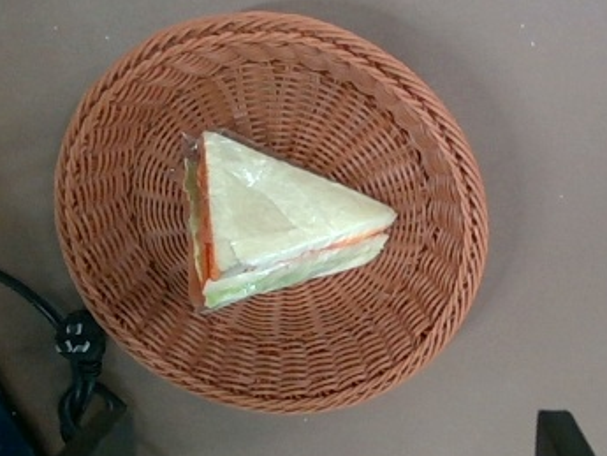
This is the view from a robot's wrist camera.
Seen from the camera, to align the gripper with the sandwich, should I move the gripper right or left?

Left

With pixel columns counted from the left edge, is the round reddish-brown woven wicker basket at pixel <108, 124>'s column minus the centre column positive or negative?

Negative

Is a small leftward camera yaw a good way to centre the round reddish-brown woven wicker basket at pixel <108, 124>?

Yes

